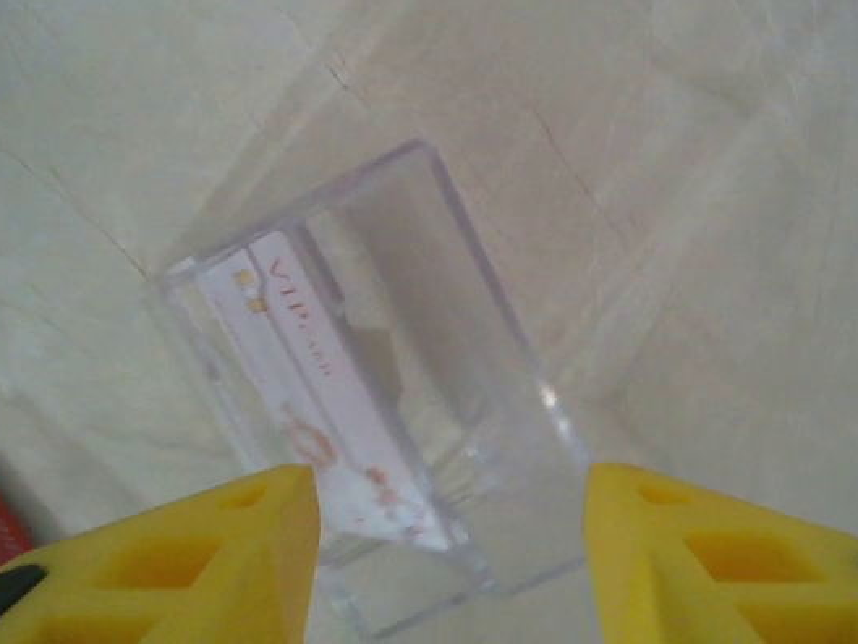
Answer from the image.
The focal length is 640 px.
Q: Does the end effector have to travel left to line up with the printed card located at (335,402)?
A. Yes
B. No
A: A. Yes
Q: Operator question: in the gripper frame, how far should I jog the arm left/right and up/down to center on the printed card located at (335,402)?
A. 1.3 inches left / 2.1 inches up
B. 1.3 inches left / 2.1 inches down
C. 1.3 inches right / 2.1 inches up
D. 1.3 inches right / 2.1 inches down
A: B. 1.3 inches left / 2.1 inches down
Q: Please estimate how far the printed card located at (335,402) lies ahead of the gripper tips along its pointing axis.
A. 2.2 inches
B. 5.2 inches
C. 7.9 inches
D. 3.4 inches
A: D. 3.4 inches
